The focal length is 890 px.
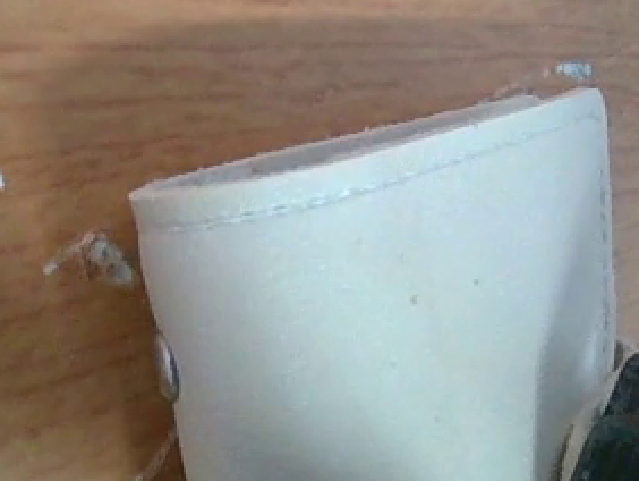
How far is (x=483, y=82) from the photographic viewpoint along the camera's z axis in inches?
5.07

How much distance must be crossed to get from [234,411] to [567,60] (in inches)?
3.56

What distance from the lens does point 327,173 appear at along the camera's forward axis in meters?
0.080

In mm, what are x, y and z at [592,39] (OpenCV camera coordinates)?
(45, -33, 150)

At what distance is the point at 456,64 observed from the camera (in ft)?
0.408

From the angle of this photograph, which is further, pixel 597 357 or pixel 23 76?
pixel 597 357

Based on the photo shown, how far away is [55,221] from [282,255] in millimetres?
22

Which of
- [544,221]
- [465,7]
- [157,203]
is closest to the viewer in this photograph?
[157,203]

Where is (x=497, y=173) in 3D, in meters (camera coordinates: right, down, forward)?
(0.019, -0.007, 0.094)

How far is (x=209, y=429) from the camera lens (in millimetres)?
82

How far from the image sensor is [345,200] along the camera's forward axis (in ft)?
0.266

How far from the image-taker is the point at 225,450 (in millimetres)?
82

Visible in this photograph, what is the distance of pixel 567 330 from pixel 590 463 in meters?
0.017

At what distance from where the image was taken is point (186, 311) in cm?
8.0

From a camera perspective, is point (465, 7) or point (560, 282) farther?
point (465, 7)

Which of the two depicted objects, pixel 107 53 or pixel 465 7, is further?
pixel 465 7

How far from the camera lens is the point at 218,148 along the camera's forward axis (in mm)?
96

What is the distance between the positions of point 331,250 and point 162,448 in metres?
0.029

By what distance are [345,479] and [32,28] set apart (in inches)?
1.98

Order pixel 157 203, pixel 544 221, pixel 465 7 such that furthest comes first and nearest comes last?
pixel 465 7
pixel 544 221
pixel 157 203

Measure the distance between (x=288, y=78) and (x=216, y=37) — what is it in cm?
1.1

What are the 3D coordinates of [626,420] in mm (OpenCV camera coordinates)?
(34, 20, 96)

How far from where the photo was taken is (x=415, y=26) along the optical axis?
0.389ft
